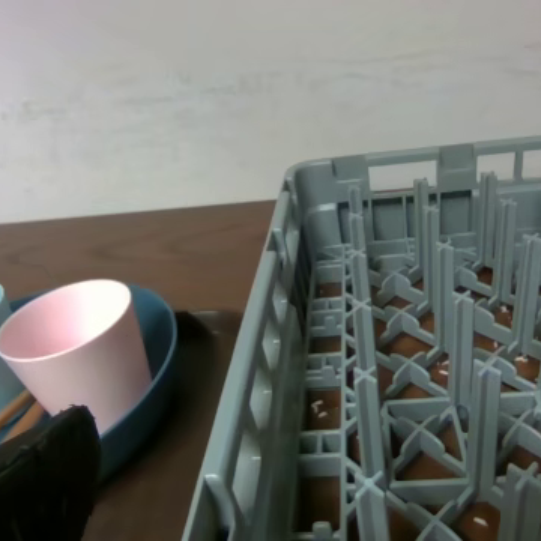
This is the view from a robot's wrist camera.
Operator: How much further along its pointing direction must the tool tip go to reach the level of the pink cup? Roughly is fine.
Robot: 143 millimeters
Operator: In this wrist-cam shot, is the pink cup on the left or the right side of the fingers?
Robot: left
